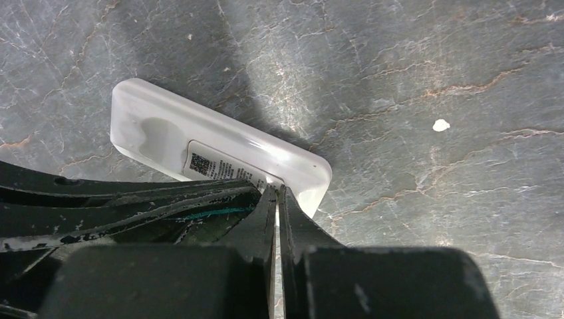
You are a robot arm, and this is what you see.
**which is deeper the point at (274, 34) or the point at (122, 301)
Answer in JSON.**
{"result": "point at (274, 34)"}

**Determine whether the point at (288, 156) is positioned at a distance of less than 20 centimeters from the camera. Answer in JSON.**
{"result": true}

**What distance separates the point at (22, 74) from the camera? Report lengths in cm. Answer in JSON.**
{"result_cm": 19.5}

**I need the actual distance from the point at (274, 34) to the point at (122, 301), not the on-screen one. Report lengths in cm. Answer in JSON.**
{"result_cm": 13.6}

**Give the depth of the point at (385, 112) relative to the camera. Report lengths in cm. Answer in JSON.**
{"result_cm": 14.2}

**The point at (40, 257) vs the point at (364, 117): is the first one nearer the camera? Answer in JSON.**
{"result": true}

